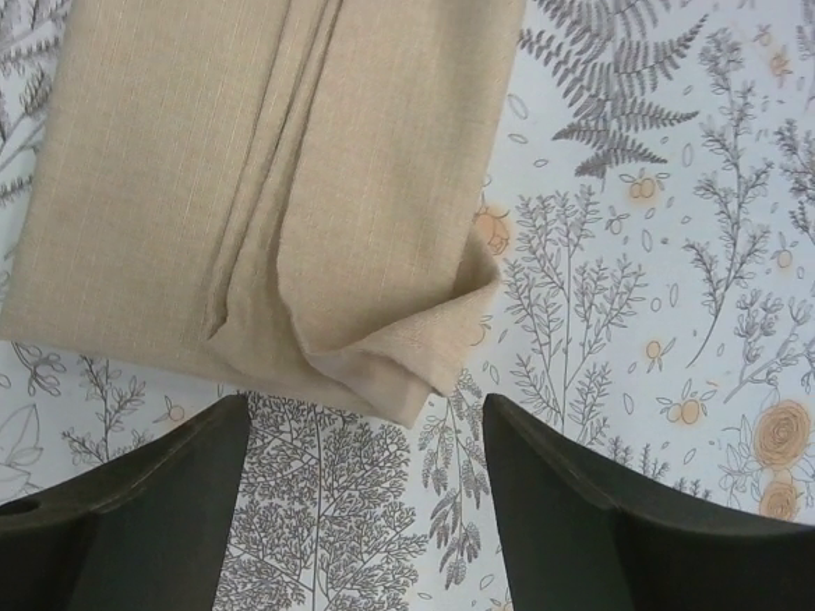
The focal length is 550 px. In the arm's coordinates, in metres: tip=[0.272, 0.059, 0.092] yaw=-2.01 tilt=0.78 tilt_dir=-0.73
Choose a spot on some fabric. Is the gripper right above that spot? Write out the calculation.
Fabric: pixel (261, 166)
Going straight down, the gripper lands at: (324, 368)
Error right in the picture ~ -0.020 m
Error up in the picture ~ 0.076 m
Picture right, in the arm's axes = (cos(yaw), sin(yaw)) = (cos(-2.01), sin(-2.01)) = (-0.425, -0.905)
Picture up, in the arm's axes = (-sin(yaw), cos(yaw)) = (0.905, -0.425)
Move = error right * picture right + error up * picture up = -0.020 * (-0.425, -0.905) + 0.076 * (0.905, -0.425) = (0.077, -0.014) m
Target = tip + move = (0.272, 0.059) + (0.077, -0.014) = (0.349, 0.045) m
Length of the move = sqrt(0.077**2 + (-0.014)**2) = 0.078 m
Lined up (within 0.02 m)? 0.078 >= 0.02, so no
